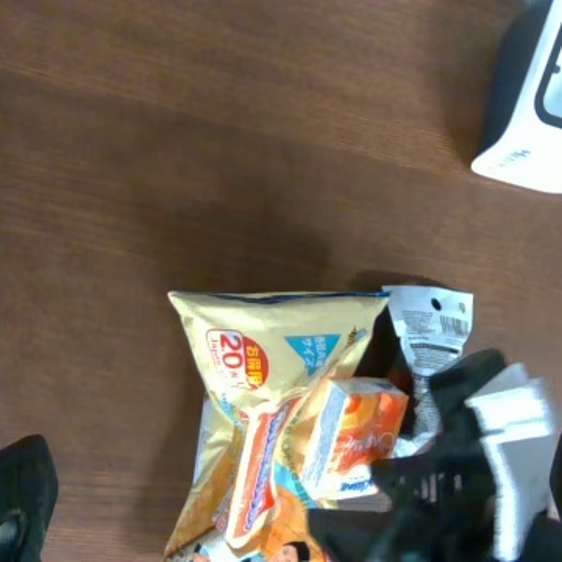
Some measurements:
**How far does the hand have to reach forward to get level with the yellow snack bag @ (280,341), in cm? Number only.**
17.1

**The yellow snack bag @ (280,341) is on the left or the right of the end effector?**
left

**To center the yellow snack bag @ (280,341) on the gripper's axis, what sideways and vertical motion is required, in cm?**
1.5 to the left / 8.3 down

